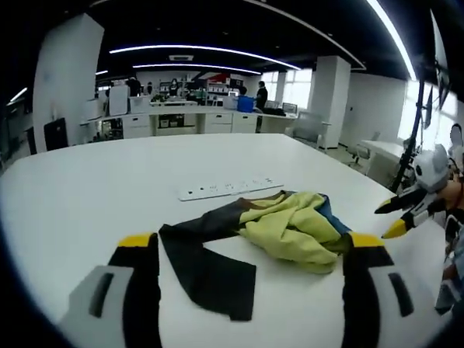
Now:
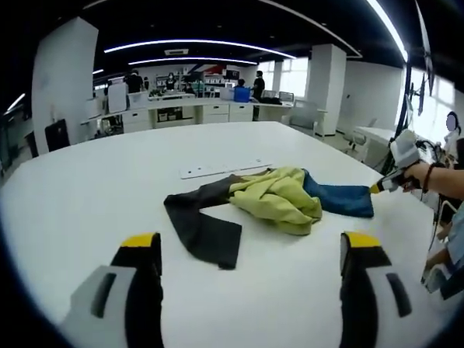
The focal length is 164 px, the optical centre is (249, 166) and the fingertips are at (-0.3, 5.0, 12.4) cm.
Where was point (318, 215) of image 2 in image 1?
[341, 249]
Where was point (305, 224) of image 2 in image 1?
[330, 263]
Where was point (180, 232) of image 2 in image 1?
[180, 274]
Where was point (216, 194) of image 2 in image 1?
[223, 225]
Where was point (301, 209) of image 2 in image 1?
[325, 244]
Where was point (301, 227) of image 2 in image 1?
[325, 266]
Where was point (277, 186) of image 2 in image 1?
[298, 219]
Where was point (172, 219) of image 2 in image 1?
[169, 254]
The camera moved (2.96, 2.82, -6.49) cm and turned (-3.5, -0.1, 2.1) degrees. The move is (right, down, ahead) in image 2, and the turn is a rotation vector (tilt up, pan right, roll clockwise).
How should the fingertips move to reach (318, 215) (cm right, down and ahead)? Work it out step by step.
Same point in image 1: (341, 249)
Lens distortion: too large to triangulate
Estimated depth: about 31.5 cm
Right of the camera: about 14.6 cm
Down from the camera: about 10.5 cm
Offset = (right, down, depth) - fingertips = (14.6, 10.5, 31.5) - (-0.3, 5.0, 12.4) = (14.9, 5.5, 19.1) cm
Between the fingers? no
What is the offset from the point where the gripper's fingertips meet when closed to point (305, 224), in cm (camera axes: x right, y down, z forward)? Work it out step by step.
Same point in image 1: (330, 263)
Lens distortion: too large to triangulate
Estimated depth: about 28.1 cm
Right of the camera: about 10.4 cm
Down from the camera: about 11.0 cm
Offset = (right, down, depth) - fingertips = (10.4, 11.0, 28.1) - (-0.3, 5.0, 12.4) = (10.7, 6.0, 15.7) cm
Between the fingers? no
